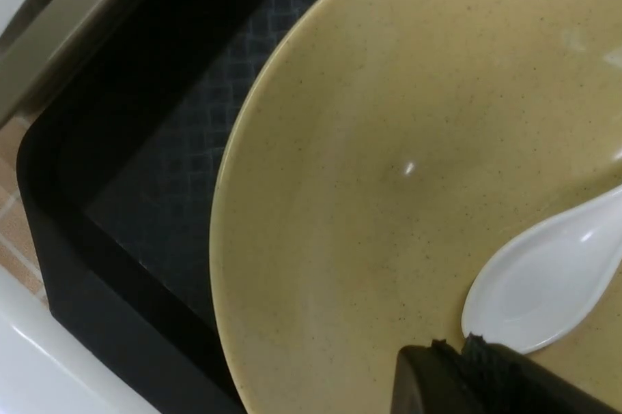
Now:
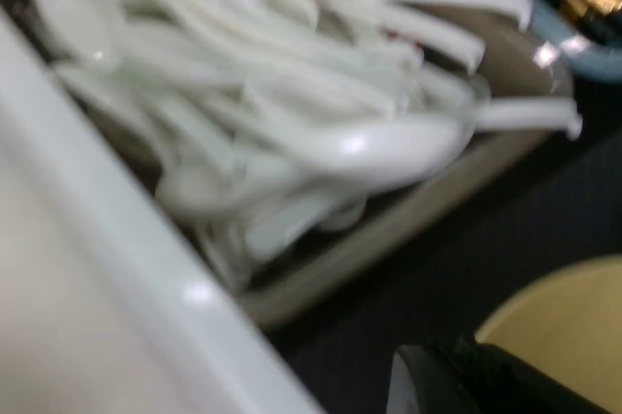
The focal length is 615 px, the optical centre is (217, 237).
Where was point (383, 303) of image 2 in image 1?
[203, 96]
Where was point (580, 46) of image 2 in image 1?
out of view
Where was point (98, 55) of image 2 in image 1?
out of view
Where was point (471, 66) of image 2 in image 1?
out of view
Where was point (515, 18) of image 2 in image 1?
out of view
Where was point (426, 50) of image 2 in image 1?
out of view
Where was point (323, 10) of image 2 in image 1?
out of view
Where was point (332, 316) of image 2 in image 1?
[144, 126]
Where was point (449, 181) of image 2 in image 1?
out of view
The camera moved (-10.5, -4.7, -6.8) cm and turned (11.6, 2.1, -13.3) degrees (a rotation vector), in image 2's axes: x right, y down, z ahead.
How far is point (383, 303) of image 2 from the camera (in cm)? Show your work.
In image 1: (203, 96)
Lens distortion: small
With the camera's turn undone = (203, 96) rotated by (-11.6, -2.1, 13.3) degrees = (199, 220)
Disparity in x = 199 - 383 = -184 px
Pixels from centre = 199 - 217 = -18 px
Depth = (focal length * move right - pixels from centre * move ahead) / disparity = (615 * (-10.5) - (-18) * (-6.8)) / (-184) = (-6457.5 - 122.4) / (-184) = -6579.9 / (-184) = 35.8 cm
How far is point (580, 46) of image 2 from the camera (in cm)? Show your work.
In image 1: out of view, so can't triangulate
Depth: about 31.9 cm
